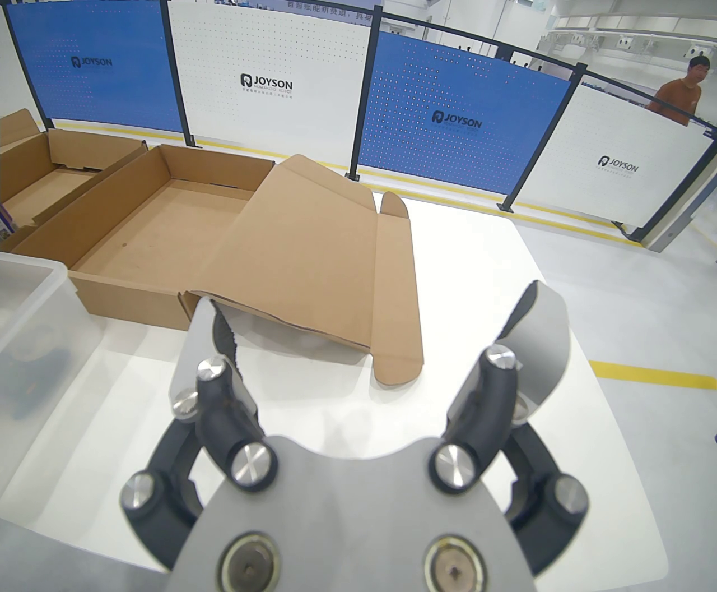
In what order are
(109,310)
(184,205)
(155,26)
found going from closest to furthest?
(109,310), (184,205), (155,26)

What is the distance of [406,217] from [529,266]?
9.44 inches

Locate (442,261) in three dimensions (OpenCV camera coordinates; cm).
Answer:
(14.1, -3.6, 45.4)

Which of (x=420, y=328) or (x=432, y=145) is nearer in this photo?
(x=420, y=328)

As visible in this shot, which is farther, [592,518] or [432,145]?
[432,145]

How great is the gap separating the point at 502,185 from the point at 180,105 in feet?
9.339

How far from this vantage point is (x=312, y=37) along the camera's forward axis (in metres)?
1.778

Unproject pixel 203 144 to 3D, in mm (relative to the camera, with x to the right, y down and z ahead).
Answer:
(-1423, -1259, 2379)

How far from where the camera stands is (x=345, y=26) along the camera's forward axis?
5.646ft

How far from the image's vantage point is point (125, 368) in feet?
0.842

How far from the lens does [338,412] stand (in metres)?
0.264

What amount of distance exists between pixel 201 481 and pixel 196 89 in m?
2.768

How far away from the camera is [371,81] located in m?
1.926

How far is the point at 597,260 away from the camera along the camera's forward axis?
195.4cm

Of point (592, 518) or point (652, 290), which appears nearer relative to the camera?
point (592, 518)

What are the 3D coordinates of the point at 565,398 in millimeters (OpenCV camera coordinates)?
(245, 138, 308)

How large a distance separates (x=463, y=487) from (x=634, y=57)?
3635mm

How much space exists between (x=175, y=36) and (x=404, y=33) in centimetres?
165.9

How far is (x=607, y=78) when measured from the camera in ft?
5.809

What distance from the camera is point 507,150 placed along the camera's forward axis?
214.2 centimetres

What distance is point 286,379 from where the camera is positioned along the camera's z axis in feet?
0.911

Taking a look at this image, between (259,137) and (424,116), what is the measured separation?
1.404 m

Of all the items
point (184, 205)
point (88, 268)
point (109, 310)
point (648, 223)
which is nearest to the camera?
point (109, 310)
